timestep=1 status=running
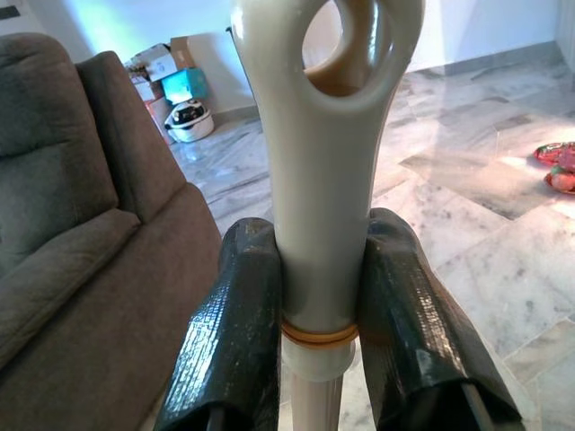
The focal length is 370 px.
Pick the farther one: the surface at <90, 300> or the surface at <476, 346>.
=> The surface at <90, 300>
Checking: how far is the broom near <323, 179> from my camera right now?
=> About 6.7 centimetres
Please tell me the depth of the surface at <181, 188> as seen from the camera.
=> About 103.5 centimetres
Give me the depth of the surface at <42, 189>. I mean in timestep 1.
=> About 83.4 centimetres
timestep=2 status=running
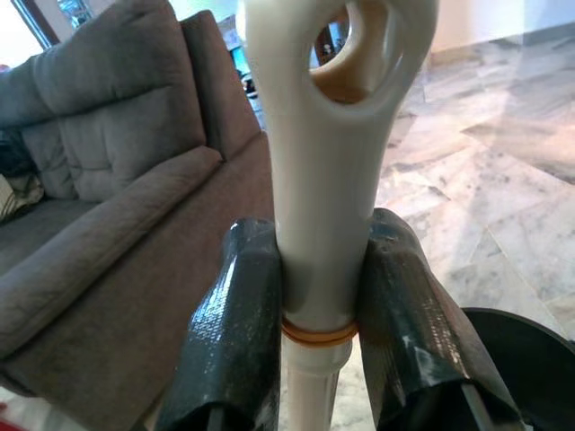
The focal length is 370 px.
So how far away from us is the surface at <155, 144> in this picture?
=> About 98.1 centimetres
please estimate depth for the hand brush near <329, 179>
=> About 6.4 centimetres
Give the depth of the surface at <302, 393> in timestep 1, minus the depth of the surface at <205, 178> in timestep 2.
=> -87.0 centimetres
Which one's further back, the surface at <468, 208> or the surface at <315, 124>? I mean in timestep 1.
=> The surface at <468, 208>
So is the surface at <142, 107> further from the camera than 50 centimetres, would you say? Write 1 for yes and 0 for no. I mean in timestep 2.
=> 1
